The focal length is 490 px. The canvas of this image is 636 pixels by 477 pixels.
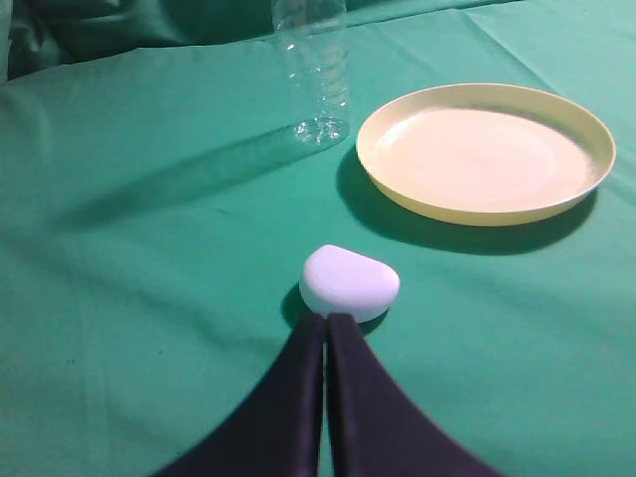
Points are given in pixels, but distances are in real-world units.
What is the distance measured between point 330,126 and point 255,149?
72 mm

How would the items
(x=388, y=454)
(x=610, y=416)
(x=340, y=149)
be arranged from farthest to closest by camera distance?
(x=340, y=149)
(x=610, y=416)
(x=388, y=454)

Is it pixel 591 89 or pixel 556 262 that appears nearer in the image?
pixel 556 262

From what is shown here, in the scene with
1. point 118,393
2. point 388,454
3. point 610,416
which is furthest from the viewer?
point 118,393

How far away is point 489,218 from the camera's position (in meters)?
0.317

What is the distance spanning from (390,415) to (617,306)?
0.247m

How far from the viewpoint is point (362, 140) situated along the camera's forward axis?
0.401 meters

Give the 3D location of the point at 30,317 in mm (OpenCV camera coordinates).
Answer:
(-199, 66, 341)

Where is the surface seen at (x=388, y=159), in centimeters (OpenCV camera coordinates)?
(5.7, -5.2, 40.1)

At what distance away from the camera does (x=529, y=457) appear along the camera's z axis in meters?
0.220

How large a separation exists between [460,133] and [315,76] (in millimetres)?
131

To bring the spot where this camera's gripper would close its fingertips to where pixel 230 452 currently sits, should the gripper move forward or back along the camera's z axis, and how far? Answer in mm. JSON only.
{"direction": "back", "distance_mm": 56}

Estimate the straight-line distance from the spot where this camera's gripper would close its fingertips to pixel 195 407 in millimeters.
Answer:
177

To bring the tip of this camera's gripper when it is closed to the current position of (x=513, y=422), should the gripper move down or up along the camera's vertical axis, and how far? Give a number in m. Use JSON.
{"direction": "down", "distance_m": 0.063}

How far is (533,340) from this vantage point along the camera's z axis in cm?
26.2

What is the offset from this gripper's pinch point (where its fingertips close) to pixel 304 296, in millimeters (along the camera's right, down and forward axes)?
(-10, 13, 171)

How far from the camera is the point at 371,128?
1.364 feet

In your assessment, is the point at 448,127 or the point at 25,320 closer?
the point at 25,320

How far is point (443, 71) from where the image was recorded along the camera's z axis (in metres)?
0.504

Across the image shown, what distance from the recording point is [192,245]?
14.40 inches

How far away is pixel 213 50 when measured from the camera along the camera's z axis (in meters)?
0.639

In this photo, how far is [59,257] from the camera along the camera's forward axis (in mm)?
382

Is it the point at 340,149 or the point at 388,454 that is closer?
the point at 388,454

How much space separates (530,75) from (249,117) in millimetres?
276

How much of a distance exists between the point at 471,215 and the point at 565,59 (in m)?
0.269

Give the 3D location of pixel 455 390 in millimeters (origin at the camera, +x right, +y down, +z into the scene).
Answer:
(70, 85, 250)

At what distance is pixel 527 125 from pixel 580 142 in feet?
0.151
